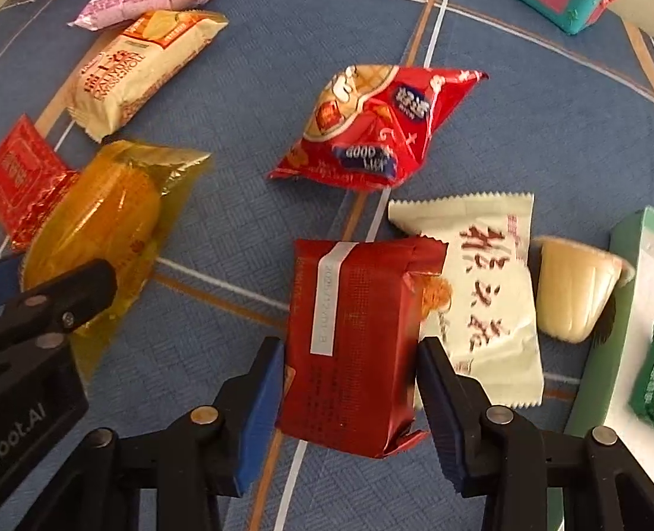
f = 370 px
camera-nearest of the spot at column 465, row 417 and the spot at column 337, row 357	The spot at column 465, row 417.
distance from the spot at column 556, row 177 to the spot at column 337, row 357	15 centimetres.
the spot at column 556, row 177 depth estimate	16 centimetres.
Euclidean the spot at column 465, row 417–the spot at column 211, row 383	10 centimetres.
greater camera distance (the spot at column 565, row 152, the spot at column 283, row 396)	The spot at column 565, row 152.
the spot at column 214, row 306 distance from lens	14 centimetres.
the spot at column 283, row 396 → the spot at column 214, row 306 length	5 centimetres.
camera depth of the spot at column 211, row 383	14 centimetres.
